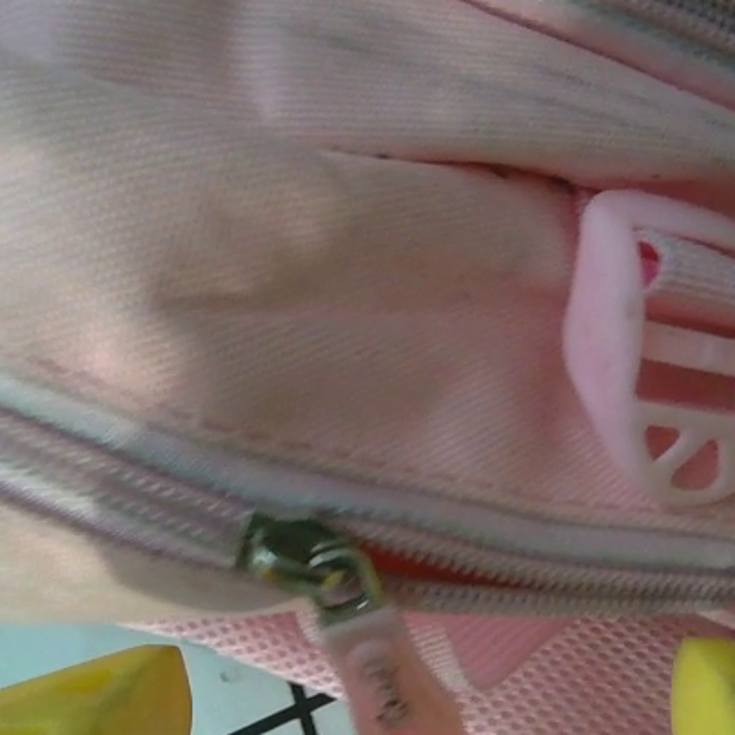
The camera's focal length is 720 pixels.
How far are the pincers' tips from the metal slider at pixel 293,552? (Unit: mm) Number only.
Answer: 28
